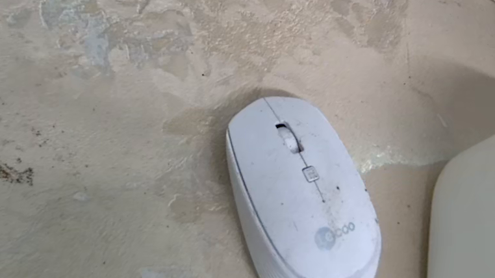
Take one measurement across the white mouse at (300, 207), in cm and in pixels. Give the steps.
Physical size ~ 5.7 cm
Edges: (242, 226), (364, 187)
Size in pixels = sqrt((364 - 242)**2 + (226 - 187)**2) = 128 px
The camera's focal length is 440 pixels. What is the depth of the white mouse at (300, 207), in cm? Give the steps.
Depth = focal length * physical size / size in pixels = 440 * 5.7 / 128 = 19.6 cm
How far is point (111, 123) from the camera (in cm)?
19.3
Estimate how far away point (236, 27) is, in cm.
23.0
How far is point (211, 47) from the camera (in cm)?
22.1
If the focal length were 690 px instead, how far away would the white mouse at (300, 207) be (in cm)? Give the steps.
Depth = focal length * physical size / size in pixels = 690 * 5.7 / 128 = 30.7 cm
